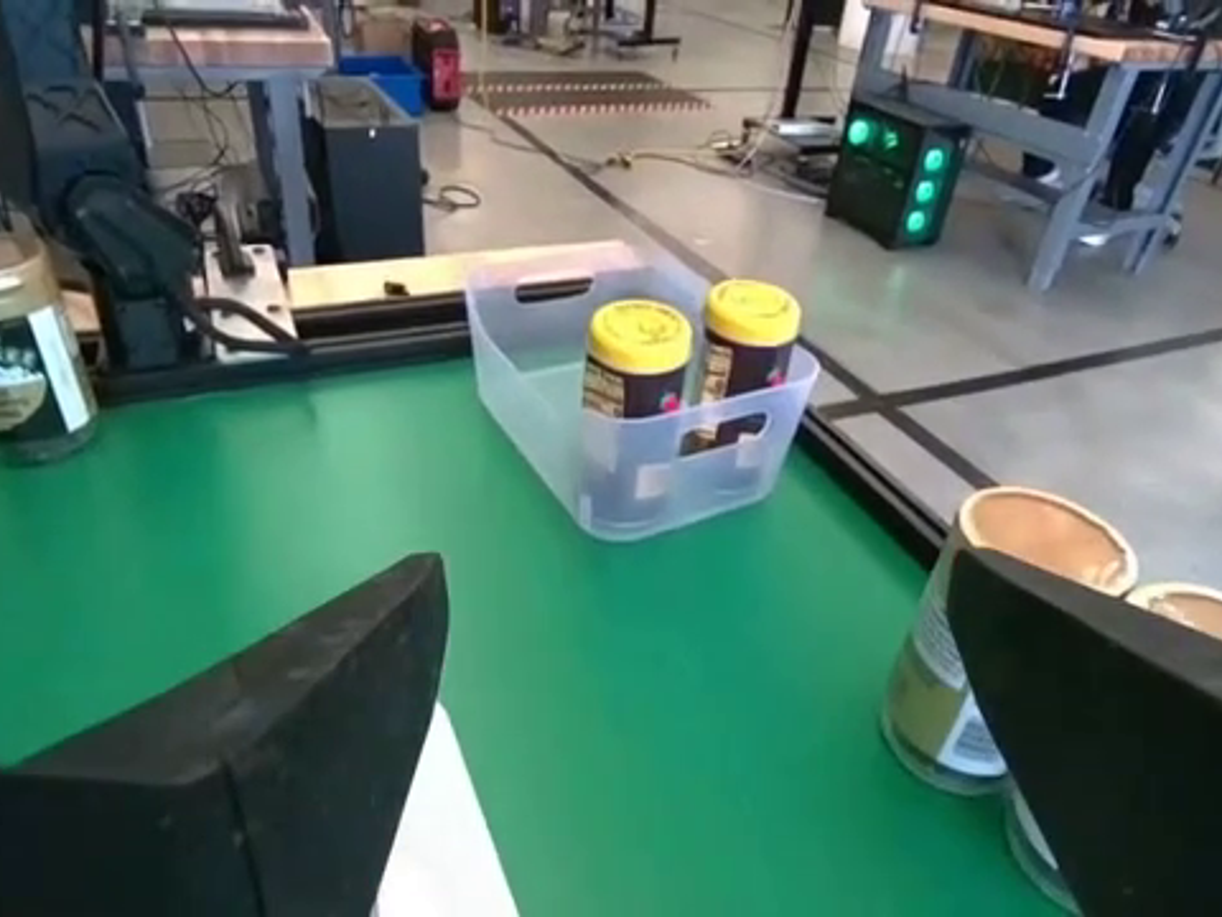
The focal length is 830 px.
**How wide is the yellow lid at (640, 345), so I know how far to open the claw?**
I'd put it at 1.9 inches.

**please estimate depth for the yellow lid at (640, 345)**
Its depth is about 15.1 inches.

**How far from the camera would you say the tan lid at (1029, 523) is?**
Roughly 11.6 inches from the viewpoint.

